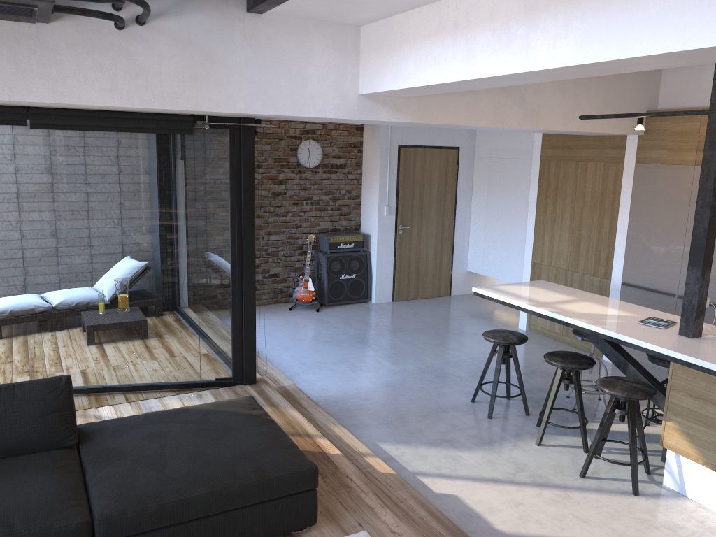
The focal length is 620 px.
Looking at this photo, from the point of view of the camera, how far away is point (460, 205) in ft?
28.9

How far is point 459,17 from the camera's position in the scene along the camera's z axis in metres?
3.31

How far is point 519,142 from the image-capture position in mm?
7976

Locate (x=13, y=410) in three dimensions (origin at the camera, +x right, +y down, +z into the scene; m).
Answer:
(-1.64, 0.63, 2.96)

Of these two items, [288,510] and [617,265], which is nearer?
[288,510]

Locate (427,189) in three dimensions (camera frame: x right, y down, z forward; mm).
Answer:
(953, -1208, 8495)

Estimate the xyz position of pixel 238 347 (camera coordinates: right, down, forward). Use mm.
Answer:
(-927, 538, 4823)

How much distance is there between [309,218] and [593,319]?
15.2ft

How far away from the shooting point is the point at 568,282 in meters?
6.71

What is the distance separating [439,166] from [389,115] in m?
4.16

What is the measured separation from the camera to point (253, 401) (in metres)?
3.72

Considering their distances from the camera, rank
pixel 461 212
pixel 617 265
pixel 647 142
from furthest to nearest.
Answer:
pixel 461 212 > pixel 617 265 > pixel 647 142

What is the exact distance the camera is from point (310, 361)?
6.09m

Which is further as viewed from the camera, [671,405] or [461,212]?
[461,212]

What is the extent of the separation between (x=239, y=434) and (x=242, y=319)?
1675mm

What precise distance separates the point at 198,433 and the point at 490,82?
2.44 metres

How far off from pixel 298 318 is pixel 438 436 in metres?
3.40

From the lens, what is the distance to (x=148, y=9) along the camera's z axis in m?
3.27

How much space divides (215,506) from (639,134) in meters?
5.00

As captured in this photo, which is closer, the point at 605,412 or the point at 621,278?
the point at 605,412

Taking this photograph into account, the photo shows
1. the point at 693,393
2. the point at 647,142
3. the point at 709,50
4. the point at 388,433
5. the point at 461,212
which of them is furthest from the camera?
the point at 461,212

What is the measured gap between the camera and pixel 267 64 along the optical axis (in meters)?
3.98

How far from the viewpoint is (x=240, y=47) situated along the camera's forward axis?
388 centimetres
